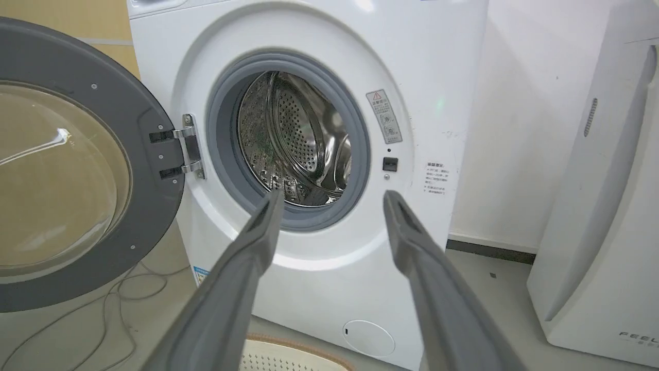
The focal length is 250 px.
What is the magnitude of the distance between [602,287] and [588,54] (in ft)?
1.826

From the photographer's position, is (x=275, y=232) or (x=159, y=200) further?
(x=159, y=200)

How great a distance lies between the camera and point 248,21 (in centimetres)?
39.5

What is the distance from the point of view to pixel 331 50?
0.364 meters

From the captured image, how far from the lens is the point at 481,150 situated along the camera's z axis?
769 mm

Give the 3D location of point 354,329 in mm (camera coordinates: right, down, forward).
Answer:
(54, 313, 540)

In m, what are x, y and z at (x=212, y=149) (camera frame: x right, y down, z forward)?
(-0.241, -0.070, 0.518)

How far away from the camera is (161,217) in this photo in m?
0.508

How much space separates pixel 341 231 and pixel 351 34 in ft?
1.054

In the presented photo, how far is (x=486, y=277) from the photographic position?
80.5 centimetres

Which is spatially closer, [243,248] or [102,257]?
[243,248]

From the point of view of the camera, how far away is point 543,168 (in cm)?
72.7

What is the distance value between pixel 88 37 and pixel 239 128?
0.742m

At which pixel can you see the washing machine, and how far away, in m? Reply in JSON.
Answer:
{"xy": [329, 46], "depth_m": 0.362}

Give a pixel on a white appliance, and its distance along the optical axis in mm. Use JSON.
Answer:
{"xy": [603, 206], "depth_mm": 459}

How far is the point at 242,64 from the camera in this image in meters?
0.426

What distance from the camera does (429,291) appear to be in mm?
68

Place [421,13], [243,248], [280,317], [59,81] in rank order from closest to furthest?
1. [243,248]
2. [421,13]
3. [59,81]
4. [280,317]

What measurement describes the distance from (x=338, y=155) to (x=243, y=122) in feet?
1.112
